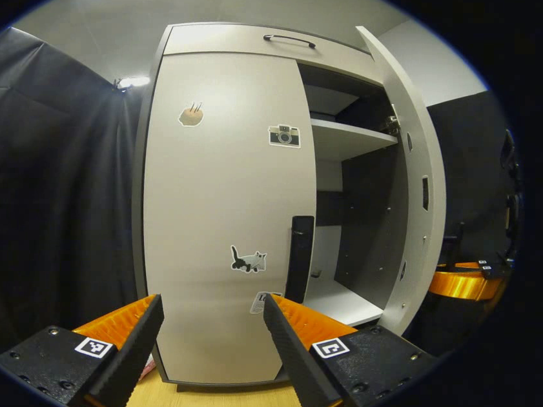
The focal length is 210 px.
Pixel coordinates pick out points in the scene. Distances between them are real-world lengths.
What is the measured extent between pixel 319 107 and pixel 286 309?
61.3 cm

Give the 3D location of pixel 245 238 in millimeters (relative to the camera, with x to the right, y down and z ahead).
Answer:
(-35, 55, 281)

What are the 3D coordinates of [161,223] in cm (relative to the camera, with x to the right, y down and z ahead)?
(-14.9, 3.2, 25.2)

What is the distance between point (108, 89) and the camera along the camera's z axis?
24.54 inches

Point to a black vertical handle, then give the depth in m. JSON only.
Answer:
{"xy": [299, 255], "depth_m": 0.265}

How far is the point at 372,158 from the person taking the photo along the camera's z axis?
48.4 centimetres

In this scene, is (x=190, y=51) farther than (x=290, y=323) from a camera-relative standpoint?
Yes

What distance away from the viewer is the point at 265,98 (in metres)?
0.293

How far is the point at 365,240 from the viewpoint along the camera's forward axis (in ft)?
1.677

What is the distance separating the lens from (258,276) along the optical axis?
0.938 ft

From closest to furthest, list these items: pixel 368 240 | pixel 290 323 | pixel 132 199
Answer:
pixel 290 323 < pixel 132 199 < pixel 368 240

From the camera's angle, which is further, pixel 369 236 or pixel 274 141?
pixel 369 236

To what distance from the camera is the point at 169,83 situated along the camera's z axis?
25.7 centimetres

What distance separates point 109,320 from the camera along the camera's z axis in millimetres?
72

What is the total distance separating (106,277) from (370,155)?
3.636 feet

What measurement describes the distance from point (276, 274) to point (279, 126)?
0.251 metres

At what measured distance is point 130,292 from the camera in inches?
28.50

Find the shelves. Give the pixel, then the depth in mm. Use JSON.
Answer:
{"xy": [347, 140], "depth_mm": 396}

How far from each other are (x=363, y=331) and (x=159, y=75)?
43.3 centimetres
